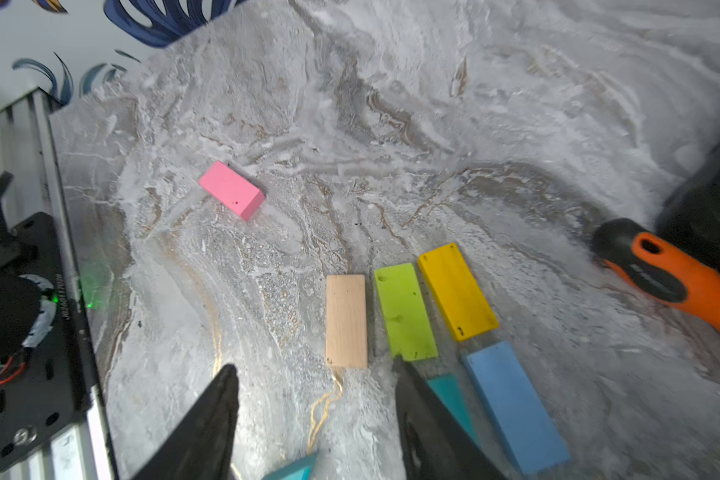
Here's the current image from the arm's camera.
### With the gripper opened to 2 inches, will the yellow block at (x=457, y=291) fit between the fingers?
yep

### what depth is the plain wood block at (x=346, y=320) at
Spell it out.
eight inches

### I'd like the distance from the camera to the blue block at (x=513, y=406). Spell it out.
seven inches

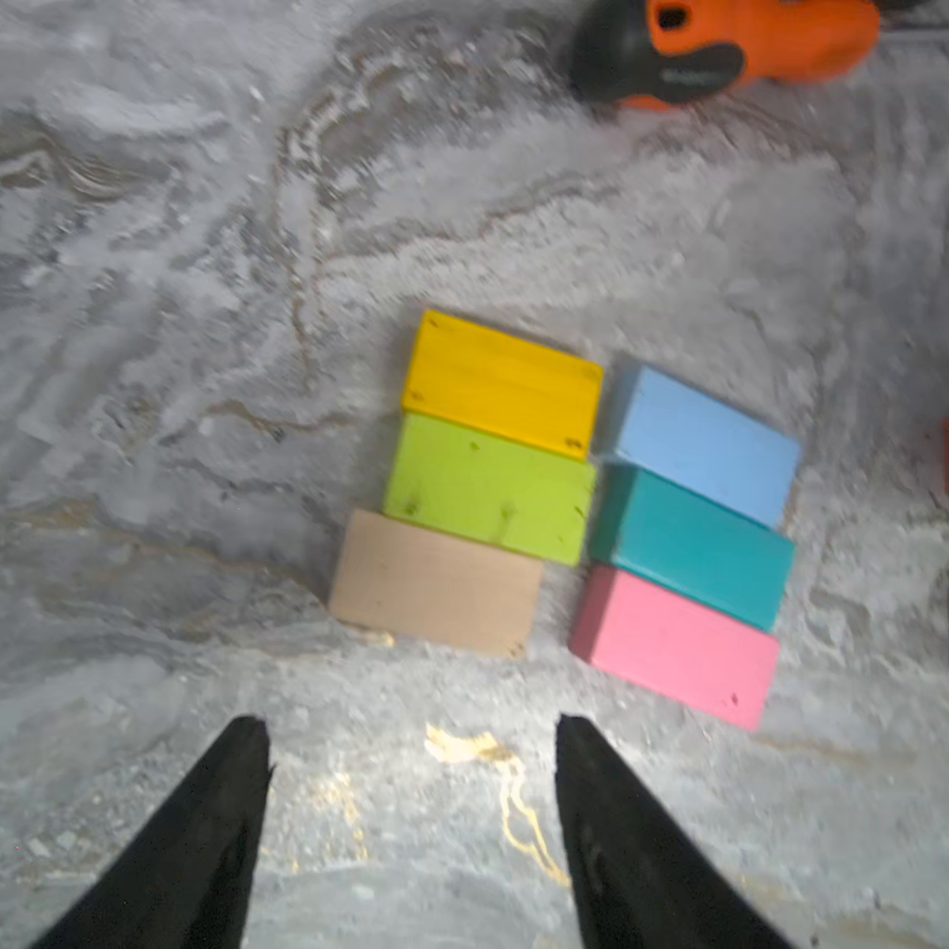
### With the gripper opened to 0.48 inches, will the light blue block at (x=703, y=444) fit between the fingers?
nope

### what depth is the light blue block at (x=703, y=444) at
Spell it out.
seven inches

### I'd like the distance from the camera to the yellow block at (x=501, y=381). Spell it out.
six inches

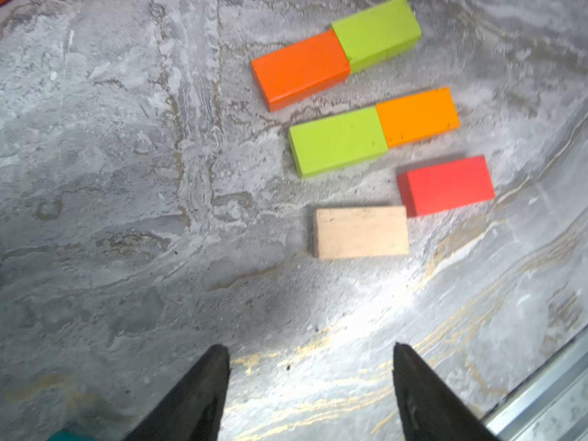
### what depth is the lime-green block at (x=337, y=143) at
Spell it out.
six inches

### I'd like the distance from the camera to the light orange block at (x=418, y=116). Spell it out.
seven inches

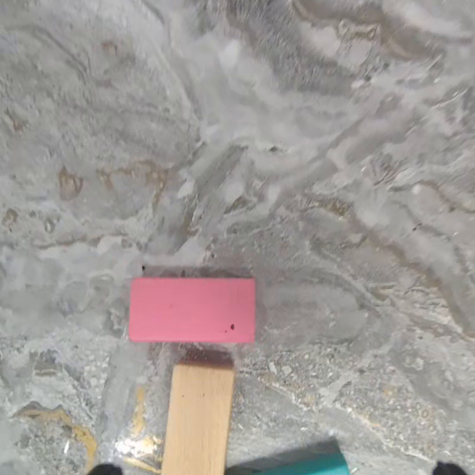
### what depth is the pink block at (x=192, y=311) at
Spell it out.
eight inches

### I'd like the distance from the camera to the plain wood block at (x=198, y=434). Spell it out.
eight inches

